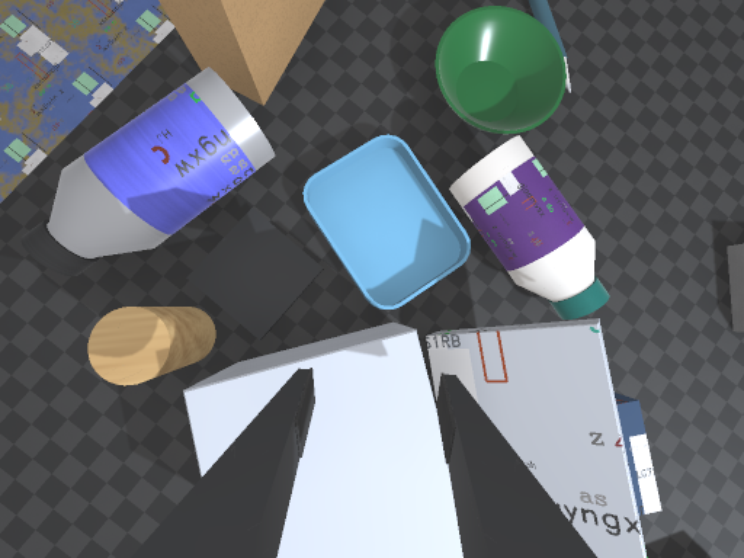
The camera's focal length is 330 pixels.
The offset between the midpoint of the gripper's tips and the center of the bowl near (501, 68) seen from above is 204 millimetres.
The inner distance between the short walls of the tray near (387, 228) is 96 millimetres.
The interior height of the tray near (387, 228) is 13 millimetres.
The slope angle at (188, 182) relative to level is 53 degrees.
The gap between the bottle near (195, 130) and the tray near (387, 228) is 24 millimetres.
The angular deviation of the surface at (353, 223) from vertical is 90 degrees.
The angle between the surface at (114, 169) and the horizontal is 3 degrees.
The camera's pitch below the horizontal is 83 degrees.
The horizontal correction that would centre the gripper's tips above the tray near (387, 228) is 87 millimetres.
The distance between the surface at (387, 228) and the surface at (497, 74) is 139 millimetres.
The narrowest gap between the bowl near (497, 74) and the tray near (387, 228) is 35 millimetres.
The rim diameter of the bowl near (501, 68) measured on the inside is 83 millimetres.
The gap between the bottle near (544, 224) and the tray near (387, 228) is 6 millimetres.
